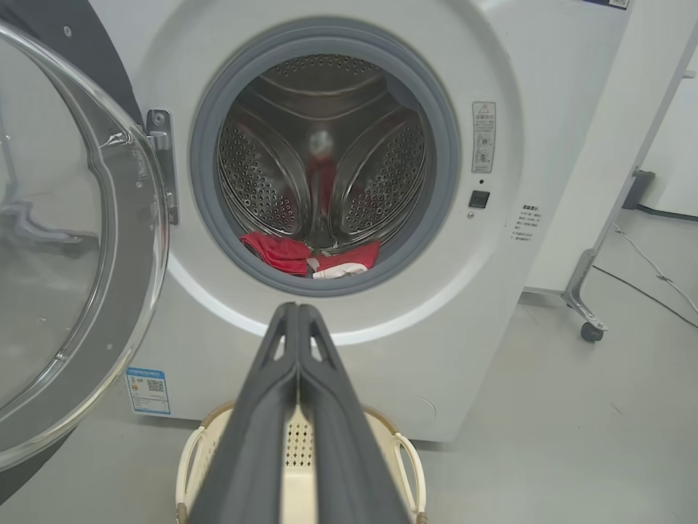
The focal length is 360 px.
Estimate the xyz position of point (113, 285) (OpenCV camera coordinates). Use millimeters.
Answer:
(-218, 22, 302)

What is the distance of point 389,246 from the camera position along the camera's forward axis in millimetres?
484

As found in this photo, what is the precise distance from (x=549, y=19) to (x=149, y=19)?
0.399 m

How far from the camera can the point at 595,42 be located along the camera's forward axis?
387mm

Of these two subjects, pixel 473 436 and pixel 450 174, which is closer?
pixel 450 174

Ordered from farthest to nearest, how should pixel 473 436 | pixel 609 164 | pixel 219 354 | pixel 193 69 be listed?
pixel 609 164 > pixel 473 436 > pixel 219 354 > pixel 193 69

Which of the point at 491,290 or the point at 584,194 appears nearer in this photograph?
the point at 491,290

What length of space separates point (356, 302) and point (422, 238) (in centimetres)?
12.9

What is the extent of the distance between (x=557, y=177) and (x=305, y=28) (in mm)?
328

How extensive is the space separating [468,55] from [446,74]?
2.7 cm

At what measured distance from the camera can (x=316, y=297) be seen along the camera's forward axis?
51.3cm

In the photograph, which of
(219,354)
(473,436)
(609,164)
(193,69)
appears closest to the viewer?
(193,69)

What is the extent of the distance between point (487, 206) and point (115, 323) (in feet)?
1.421

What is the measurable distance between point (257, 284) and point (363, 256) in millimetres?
157

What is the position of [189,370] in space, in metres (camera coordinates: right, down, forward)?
(-0.250, 0.171, 0.522)

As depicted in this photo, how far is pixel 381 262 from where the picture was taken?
49.6 centimetres

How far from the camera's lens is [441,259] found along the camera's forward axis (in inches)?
19.39

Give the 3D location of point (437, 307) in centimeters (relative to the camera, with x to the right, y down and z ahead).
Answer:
(12.3, 6.5, 51.2)

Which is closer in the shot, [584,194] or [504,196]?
[504,196]

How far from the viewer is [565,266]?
3.906 ft

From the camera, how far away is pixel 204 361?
1.690 ft

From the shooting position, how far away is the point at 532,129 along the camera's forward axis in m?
0.420

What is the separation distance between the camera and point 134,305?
29.2 centimetres
